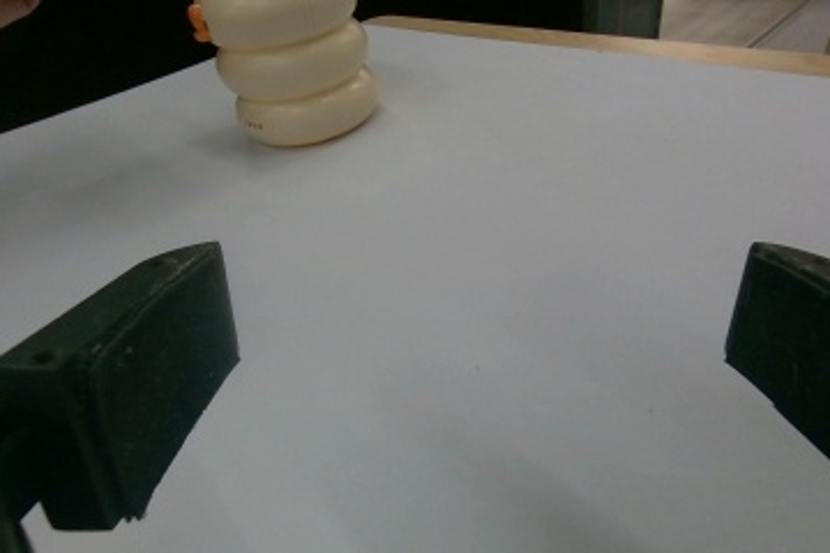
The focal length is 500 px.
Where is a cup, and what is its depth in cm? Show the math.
Pixel: (296, 77)
Edges: (220, 72), (367, 72)
Size in pixels = 367 − 220 = 147 px
True size ≈ 9.5 cm
Depth = focal length × true size / size in pixels = 500 × 9.5 / 147 = 32.3 cm
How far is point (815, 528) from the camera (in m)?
0.124
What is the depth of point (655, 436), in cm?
15.0
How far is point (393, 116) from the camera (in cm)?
36.6
